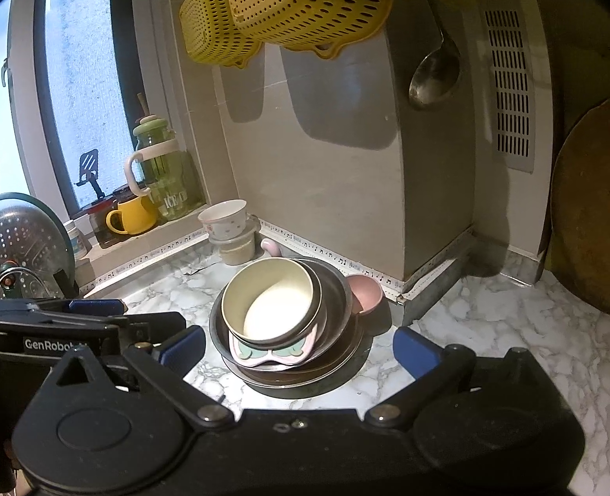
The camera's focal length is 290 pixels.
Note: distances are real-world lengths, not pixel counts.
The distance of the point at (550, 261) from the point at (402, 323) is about 14.4 in.
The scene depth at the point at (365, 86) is 11.6 in.
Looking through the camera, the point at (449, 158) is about 14.7 in away.
